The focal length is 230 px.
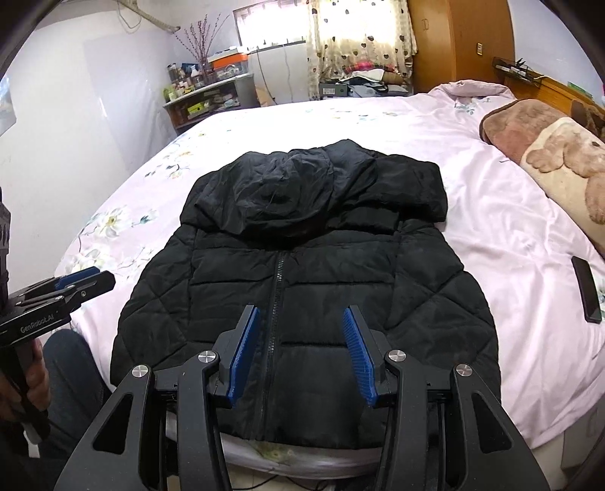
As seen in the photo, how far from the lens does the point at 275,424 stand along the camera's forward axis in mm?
167

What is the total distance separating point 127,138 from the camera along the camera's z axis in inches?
45.58

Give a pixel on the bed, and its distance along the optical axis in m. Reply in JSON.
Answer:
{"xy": [492, 234], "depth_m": 0.300}

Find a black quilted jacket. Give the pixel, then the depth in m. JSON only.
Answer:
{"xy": [303, 264], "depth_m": 0.291}

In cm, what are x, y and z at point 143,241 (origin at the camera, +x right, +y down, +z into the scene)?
(-35.2, -2.9, 43.8)

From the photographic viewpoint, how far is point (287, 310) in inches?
9.85

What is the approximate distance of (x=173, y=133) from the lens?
5.289 feet

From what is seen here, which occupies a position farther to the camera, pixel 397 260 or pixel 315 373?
pixel 397 260

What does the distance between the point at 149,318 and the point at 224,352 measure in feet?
0.850

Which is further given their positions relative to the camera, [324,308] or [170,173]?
[170,173]

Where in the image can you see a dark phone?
[586, 289]

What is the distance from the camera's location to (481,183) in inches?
15.54

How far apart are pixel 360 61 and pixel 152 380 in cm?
217.2

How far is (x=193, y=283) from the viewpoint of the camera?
30.0 centimetres

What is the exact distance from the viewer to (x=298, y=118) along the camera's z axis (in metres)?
0.844

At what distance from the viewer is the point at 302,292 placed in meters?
0.263

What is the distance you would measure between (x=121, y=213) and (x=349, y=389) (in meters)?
0.687

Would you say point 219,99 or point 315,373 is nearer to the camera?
point 315,373

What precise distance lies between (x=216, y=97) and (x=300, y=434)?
2.147 m

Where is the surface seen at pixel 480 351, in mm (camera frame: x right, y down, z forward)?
(162, 88, 150)
